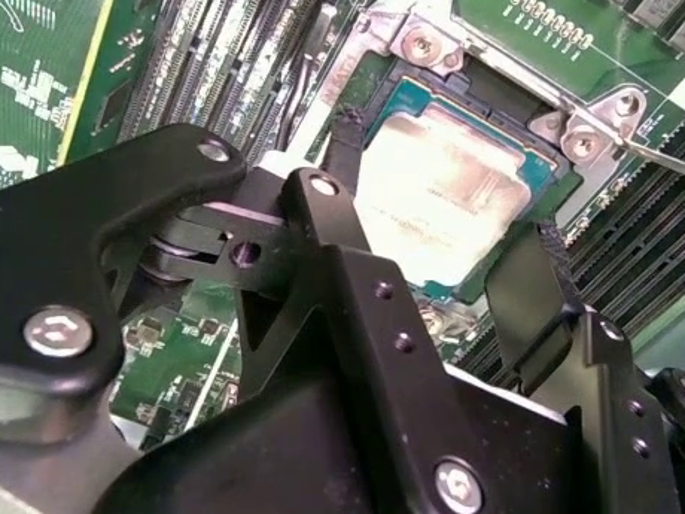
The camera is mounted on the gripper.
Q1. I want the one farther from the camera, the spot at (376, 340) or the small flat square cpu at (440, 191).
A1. small flat square cpu at (440, 191)

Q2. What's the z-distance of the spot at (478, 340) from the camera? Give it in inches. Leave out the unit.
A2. 7.4

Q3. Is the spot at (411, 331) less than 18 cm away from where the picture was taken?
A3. yes

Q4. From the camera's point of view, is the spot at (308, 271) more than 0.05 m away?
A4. yes

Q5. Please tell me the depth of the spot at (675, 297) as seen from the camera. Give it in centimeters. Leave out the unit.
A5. 16.8

